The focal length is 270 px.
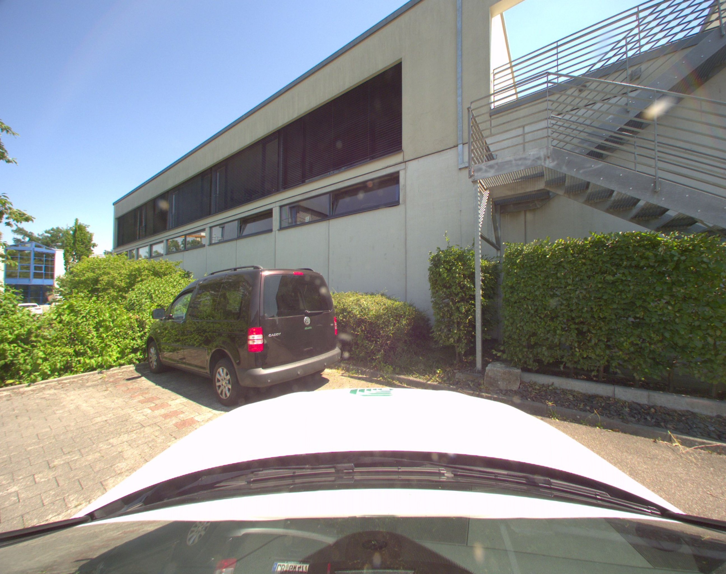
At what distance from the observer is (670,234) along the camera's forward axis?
3297 millimetres

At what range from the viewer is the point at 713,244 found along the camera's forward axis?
11.4 ft

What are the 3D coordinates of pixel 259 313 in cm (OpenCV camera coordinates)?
(-137, 35, 345)

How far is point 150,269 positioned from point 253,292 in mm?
11386

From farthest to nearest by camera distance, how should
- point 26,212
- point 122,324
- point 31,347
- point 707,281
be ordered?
point 26,212
point 122,324
point 31,347
point 707,281

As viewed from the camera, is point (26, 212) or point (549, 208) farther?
point (26, 212)

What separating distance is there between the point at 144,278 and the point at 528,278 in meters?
13.5

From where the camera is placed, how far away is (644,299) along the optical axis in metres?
3.13

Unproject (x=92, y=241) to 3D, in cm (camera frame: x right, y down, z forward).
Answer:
(-2634, -414, 2590)

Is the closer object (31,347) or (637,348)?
(637,348)

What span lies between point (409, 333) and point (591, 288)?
2944 mm

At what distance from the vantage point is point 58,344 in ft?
16.3

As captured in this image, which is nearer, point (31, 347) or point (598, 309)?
point (598, 309)

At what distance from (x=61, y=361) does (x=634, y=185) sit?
9.36 metres

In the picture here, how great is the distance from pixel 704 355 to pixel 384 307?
4067 millimetres

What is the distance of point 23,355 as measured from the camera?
4663 mm

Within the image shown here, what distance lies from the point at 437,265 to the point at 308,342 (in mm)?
2458

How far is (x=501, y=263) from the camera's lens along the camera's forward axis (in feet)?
13.2

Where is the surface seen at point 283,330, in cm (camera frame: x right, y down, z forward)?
(-113, 58, 361)

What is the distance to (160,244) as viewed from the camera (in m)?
18.1

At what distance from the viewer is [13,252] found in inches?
245

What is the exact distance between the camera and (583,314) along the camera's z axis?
11.4ft

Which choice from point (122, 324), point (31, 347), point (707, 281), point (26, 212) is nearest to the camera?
point (707, 281)
